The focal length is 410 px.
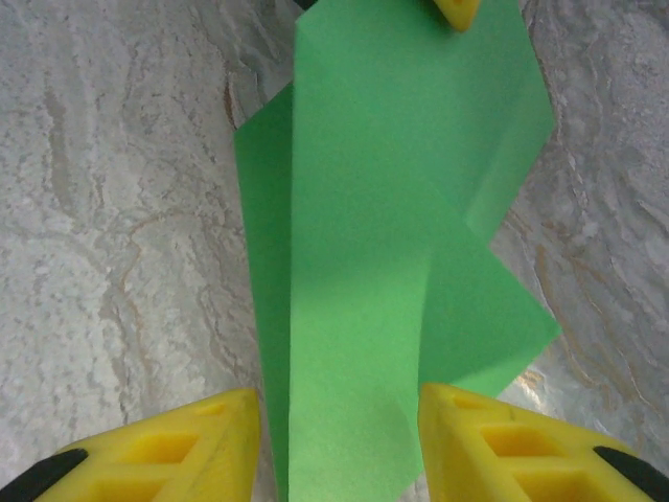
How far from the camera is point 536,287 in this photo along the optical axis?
151 millimetres

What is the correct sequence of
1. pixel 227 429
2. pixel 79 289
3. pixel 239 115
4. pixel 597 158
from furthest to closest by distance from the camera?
pixel 597 158, pixel 239 115, pixel 79 289, pixel 227 429

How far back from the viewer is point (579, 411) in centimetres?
13.8

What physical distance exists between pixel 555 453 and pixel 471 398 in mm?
19

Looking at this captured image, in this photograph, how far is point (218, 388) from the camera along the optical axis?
0.117 m

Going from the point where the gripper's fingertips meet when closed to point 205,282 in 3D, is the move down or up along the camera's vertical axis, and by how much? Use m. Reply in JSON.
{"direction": "up", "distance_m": 0.026}

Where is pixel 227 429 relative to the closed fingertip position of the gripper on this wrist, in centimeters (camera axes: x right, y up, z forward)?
(-2.0, 0.4, -2.2)

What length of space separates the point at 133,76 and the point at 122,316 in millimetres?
87

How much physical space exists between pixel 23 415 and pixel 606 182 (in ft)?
0.736

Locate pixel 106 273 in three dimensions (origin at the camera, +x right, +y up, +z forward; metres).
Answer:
(-0.068, -0.007, 0.121)

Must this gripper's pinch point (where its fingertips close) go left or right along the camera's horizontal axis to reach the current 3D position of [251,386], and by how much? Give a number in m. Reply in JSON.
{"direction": "left", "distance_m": 0.026}

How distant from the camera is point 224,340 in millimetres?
121

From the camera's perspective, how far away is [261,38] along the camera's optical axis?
16.4cm

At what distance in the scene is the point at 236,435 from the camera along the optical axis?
2.96 inches

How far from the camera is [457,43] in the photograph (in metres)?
0.123

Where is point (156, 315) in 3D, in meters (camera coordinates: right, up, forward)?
(-0.053, -0.019, 0.120)

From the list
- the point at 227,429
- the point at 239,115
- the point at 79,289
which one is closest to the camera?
the point at 227,429

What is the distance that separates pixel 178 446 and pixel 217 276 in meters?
0.062

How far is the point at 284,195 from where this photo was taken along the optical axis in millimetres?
132

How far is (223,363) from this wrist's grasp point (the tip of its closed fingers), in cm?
4.3

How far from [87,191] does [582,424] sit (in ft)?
0.588

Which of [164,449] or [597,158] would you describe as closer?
[164,449]

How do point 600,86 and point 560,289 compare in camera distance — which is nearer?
point 560,289

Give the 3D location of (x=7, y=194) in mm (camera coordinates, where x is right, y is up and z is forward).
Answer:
(-99, 17, 122)

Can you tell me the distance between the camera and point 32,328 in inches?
4.40
